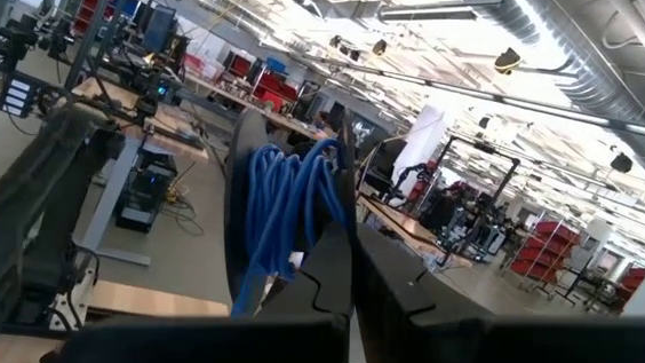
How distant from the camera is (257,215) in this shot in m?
0.119

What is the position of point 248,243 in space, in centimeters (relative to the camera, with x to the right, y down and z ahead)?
(-2.4, 2.0, 12.0)

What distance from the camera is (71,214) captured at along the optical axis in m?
0.548

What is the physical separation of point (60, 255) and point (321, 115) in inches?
194.16

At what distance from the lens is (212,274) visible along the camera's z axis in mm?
2559

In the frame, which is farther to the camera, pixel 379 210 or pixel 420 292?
pixel 379 210

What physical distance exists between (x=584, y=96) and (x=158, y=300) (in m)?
4.113

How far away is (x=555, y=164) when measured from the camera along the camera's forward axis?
5088mm

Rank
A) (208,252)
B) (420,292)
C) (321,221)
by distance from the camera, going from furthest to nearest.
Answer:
(208,252) > (321,221) > (420,292)

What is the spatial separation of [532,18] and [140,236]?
3.374 meters

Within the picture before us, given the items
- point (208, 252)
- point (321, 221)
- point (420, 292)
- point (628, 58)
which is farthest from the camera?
point (628, 58)

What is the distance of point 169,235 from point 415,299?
295.8cm

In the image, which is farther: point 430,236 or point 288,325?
point 430,236

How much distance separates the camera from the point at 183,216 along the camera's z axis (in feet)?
10.303

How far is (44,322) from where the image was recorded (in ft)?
1.997

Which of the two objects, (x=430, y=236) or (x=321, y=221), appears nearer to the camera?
(x=321, y=221)

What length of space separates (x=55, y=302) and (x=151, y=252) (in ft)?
6.423

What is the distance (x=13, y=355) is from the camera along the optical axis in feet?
1.830

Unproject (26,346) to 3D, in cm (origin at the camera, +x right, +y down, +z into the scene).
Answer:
(-48.1, 26.8, 58.1)

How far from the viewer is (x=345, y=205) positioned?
0.104m

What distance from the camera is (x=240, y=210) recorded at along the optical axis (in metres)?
0.121

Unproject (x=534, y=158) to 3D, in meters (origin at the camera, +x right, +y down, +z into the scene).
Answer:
(2.923, -0.317, 5.106)

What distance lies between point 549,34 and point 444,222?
6.274ft
